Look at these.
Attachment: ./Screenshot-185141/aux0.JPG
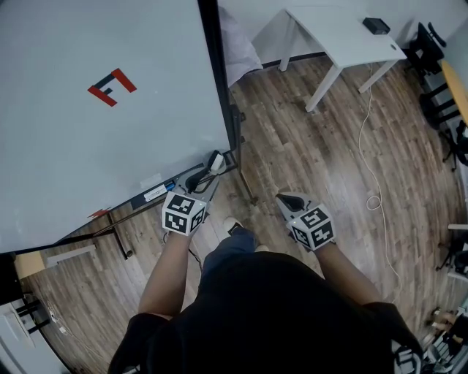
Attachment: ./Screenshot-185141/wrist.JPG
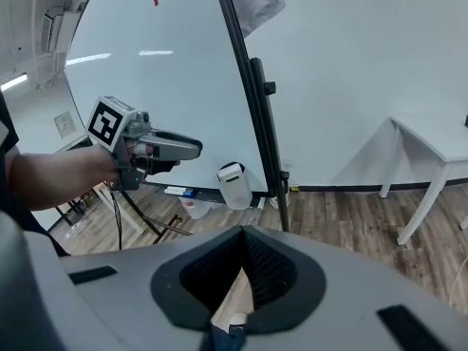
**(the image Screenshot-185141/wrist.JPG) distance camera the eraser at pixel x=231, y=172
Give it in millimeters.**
321

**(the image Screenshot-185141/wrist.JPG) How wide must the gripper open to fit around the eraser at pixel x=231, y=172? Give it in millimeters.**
67

